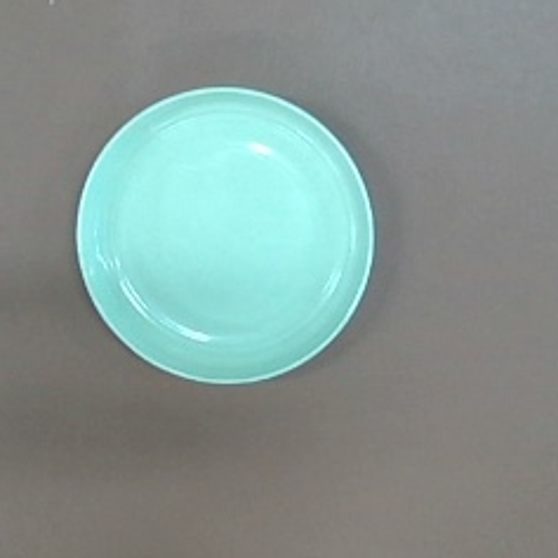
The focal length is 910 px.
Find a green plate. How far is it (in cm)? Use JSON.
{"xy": [222, 236], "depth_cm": 63.1}
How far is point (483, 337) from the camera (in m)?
0.639
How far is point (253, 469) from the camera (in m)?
0.665
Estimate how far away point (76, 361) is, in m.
0.655
